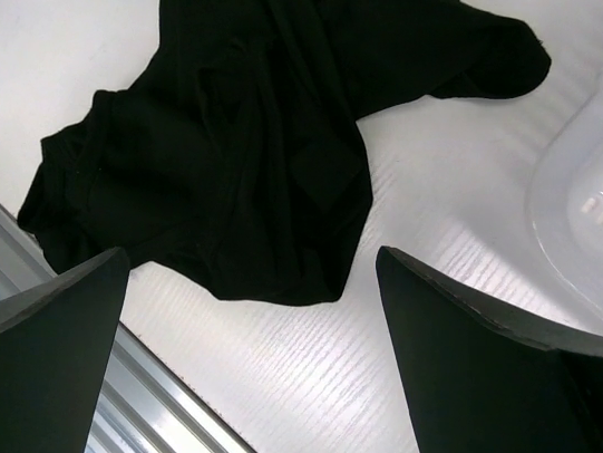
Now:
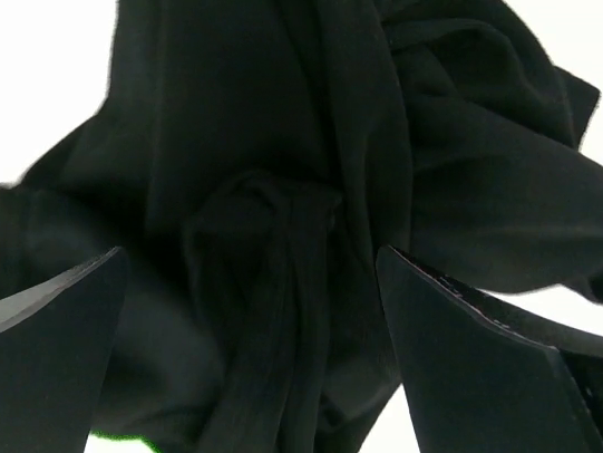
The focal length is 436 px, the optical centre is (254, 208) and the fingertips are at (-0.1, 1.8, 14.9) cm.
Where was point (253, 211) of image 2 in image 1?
[229, 54]
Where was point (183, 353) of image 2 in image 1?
[200, 158]
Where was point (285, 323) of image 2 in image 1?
[254, 115]
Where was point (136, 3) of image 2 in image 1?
out of view
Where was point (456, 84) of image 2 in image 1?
out of view
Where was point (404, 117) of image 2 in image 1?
out of view
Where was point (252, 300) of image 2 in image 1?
[236, 117]
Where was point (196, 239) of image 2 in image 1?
[201, 78]
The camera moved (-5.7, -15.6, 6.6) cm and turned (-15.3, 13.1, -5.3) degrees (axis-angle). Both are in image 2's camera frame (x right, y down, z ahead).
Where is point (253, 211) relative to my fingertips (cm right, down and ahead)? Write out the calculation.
Match in image 1: (229, 54)
Lens distortion: small
With the camera's turn undone = (229, 54) rotated by (15.3, -13.1, 5.3) degrees = (137, -112)
Parallax in y = -112 - 211 = -323 px
Pixels from centre = -112 - 208 = -320 px
Depth = (focal length × move down - pixels from centre × move ahead) / parallax = (436 × (-15.6) - (-320) × 6.6) / (-323) = (-6801.6 - (-2112)) / (-323) = -4689.6 / (-323) = 14.5 cm
Right of the camera = (x - centre x) × depth / focal length = (253 - 254) × 14.5 / 436 = 0.0 cm
Down from the camera = (y - centre y) × depth / focal length = (211 - 208) × 14.5 / 436 = 0.1 cm
Offset = (right, down, depth) - fingertips = (0.0, 0.1, 14.5) - (-0.1, 1.8, 14.9) = (0.1, -1.7, -0.4) cm
Between the fingers? maybe
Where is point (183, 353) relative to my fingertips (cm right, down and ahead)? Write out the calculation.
Match in image 1: (200, 158)
Lens distortion: small
With the camera's turn undone = (200, 158) rotated by (15.3, -13.1, 5.3) degrees = (97, 15)
Parallax in y = 15 - 353 = -338 px
Pixels from centre = 15 - 208 = -193 px
Depth = (focal length × move down - pixels from centre × move ahead) / parallax = (436 × (-15.6) - (-193) × 6.6) / (-338) = (-6801.6 - (-1273.8)) / (-338) = -5527.8 / (-338) = 16.4 cm
Right of the camera = (x - centre x) × depth / focal length = (183 - 254) × 16.4 / 436 = -2.7 cm
Down from the camera = (y - centre y) × depth / focal length = (353 - 208) × 16.4 / 436 = 5.5 cm
Offset = (right, down, depth) - fingertips = (-2.7, 5.5, 16.4) - (-0.1, 1.8, 14.9) = (-2.6, 3.7, 1.5) cm
Between the fingers? no
